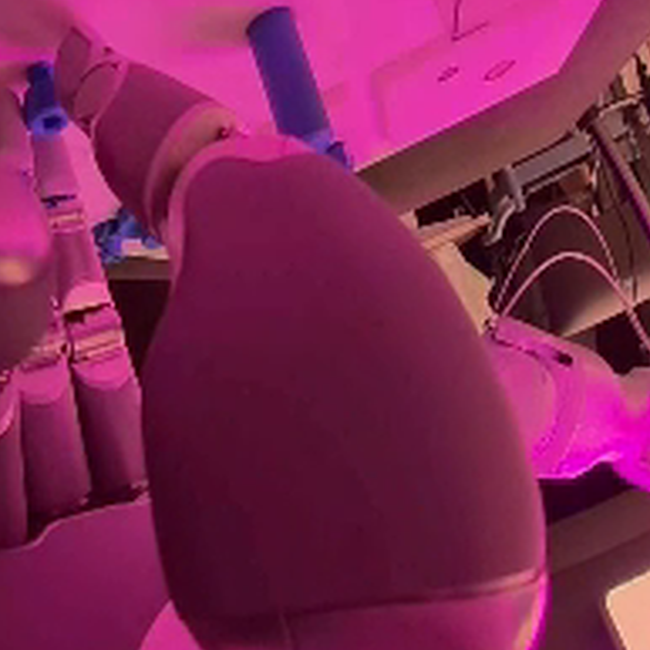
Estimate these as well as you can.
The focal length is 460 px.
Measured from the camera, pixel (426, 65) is 22.5 centimetres away.
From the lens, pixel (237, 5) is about 13.1 centimetres away.
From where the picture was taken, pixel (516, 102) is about 40.1 centimetres away.
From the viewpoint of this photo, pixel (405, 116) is 29.1 centimetres away.
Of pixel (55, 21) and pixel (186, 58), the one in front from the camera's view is pixel (55, 21).
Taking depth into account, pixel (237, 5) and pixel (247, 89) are 4.7 centimetres apart.
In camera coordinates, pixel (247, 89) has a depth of 17.8 centimetres.
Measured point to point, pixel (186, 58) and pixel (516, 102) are 35.8 centimetres apart.
